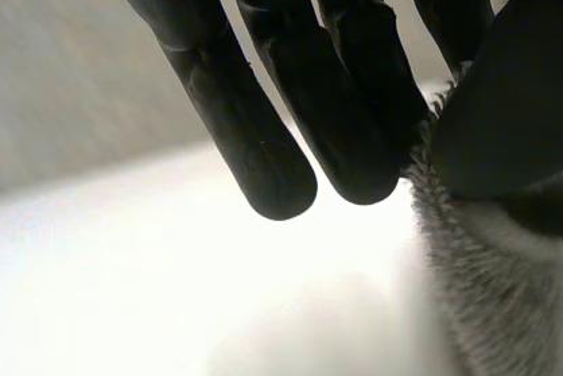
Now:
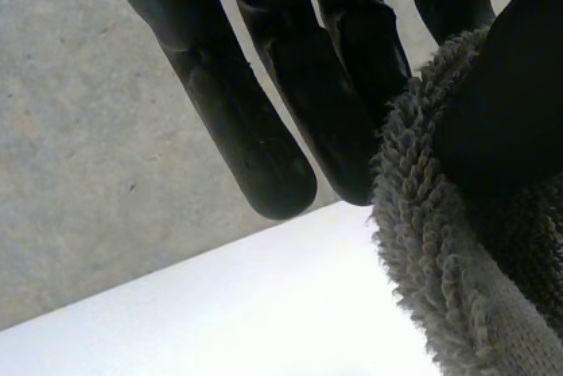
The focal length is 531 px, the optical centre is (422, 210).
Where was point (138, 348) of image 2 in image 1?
[180, 194]
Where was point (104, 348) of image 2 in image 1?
[152, 194]
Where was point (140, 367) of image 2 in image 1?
[181, 207]
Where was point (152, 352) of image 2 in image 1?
[192, 198]
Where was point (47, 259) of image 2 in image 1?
[109, 121]
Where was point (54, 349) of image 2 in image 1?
[112, 193]
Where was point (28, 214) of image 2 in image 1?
[94, 78]
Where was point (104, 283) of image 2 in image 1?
[156, 149]
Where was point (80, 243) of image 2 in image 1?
[136, 110]
